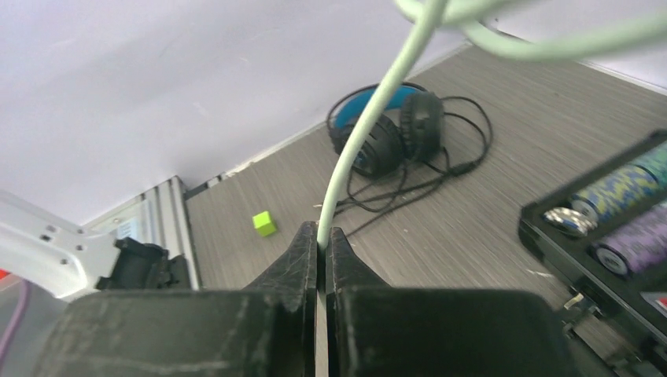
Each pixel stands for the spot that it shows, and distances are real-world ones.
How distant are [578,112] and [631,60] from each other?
0.426ft

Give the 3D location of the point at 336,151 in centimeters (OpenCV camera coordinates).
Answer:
(1.2, -6.9, 56.3)

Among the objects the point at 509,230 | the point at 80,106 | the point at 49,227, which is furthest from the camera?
the point at 80,106

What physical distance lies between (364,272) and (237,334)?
63 millimetres

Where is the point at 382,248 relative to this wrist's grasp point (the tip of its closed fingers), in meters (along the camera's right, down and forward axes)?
(0.074, 0.056, 0.302)

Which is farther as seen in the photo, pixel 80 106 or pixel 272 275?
pixel 80 106

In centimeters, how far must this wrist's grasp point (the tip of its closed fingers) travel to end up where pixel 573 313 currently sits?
29.4

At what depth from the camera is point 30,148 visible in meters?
0.551

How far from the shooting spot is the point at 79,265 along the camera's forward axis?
32.0cm

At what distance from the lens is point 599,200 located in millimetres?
337

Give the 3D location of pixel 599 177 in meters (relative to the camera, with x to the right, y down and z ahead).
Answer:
(0.292, -0.016, 0.363)

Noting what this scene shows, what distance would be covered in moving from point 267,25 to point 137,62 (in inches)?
8.65

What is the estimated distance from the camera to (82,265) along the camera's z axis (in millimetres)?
320

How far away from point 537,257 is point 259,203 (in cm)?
40.2

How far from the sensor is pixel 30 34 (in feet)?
1.532

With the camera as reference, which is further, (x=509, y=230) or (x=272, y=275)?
(x=509, y=230)

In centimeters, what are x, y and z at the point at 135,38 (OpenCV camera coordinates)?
(-29.8, -23.8, 51.9)

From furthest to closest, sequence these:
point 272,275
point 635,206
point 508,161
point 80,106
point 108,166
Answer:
point 108,166 > point 80,106 > point 508,161 > point 635,206 > point 272,275

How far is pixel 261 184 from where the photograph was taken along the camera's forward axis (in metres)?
0.601

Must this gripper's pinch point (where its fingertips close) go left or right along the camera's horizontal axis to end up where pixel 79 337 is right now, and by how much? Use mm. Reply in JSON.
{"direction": "left", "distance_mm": 21}

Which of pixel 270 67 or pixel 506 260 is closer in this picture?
pixel 506 260

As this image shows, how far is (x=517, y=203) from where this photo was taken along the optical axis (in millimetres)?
436

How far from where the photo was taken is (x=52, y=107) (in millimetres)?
529

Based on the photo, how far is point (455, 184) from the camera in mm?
483

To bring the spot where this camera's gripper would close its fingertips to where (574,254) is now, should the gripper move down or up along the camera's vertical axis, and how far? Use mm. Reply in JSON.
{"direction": "down", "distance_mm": 42}

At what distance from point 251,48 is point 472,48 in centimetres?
43.6

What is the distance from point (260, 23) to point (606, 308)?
603mm
